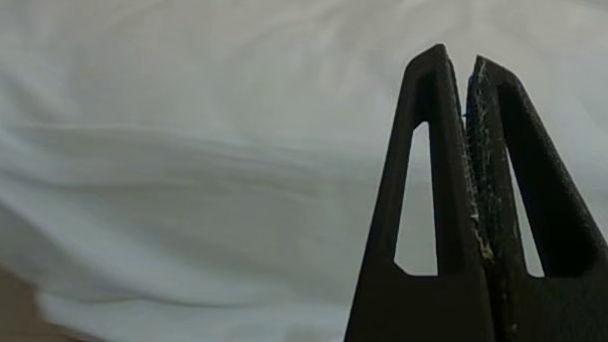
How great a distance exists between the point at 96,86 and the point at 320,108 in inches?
7.55

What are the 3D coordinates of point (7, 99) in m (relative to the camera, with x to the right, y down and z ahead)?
(-0.244, -0.062, 0.589)

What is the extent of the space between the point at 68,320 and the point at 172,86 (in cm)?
28.5

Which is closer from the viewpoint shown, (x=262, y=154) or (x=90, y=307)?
(x=262, y=154)

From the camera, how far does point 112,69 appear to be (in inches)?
22.51

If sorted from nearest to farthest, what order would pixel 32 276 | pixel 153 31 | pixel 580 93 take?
pixel 580 93 → pixel 153 31 → pixel 32 276

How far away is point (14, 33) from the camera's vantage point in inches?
24.21

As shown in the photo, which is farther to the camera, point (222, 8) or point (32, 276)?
point (32, 276)

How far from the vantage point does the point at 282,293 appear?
63.7 centimetres

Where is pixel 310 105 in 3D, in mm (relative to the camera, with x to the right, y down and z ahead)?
(6, -52, 517)

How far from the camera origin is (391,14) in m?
0.55

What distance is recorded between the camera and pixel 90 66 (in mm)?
579

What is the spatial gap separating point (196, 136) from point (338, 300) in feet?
0.68

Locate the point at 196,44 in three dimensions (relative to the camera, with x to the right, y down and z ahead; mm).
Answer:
(-89, -107, 564)

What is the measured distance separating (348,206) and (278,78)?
117 mm

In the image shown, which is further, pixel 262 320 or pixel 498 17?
pixel 262 320

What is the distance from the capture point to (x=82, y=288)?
2.169 feet

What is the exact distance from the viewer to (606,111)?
46.4 cm

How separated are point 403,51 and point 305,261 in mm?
206

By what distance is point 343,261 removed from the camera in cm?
58.2

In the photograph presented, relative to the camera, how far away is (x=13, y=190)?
604 millimetres

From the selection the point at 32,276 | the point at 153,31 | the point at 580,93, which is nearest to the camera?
the point at 580,93

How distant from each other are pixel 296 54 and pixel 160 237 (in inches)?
8.29
